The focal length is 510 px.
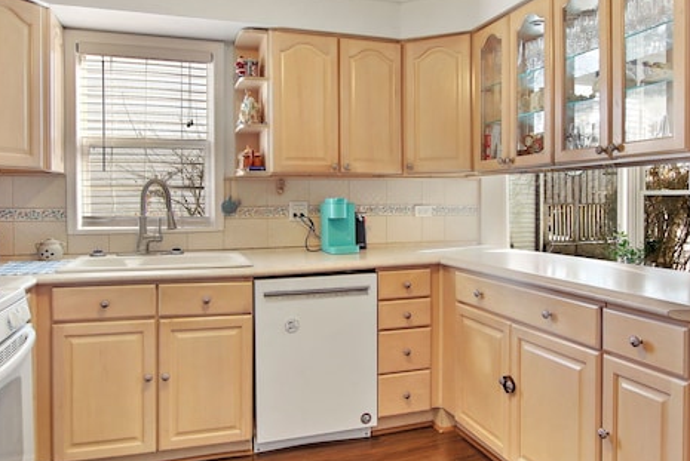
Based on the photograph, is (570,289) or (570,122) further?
(570,122)

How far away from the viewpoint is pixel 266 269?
233 cm

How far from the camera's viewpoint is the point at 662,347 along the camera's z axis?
1437mm

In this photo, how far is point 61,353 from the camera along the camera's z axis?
7.01ft

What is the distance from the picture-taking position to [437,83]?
112 inches

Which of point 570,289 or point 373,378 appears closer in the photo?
point 570,289

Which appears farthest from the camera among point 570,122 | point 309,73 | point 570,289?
point 309,73

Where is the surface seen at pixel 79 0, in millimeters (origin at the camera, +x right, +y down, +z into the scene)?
(-1243, -1078, 2334)

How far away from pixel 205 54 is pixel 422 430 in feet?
7.78

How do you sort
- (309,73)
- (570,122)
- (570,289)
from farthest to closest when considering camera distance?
(309,73)
(570,122)
(570,289)

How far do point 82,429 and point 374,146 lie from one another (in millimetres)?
1923

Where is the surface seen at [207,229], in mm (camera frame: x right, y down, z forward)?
(-785, -12, 2911)

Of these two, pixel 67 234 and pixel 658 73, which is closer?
pixel 658 73

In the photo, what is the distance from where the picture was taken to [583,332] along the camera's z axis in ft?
5.63

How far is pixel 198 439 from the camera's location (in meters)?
2.31

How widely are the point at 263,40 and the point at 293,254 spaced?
1176 millimetres

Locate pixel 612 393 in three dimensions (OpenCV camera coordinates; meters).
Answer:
(0.84, 0.51, 1.62)

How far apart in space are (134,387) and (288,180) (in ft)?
4.51

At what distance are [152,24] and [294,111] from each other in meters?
0.86

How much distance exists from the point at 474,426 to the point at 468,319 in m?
0.48

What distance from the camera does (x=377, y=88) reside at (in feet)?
9.26

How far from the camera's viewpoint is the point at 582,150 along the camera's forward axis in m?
2.09

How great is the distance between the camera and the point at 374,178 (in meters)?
3.13
